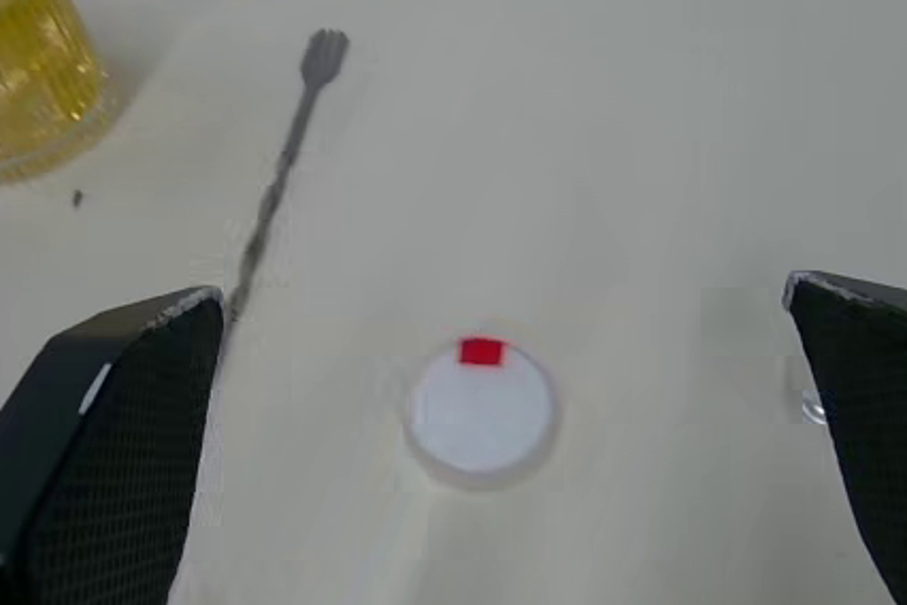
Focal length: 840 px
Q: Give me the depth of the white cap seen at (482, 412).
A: 21.2 centimetres
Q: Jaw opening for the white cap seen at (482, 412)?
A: 3.6 centimetres
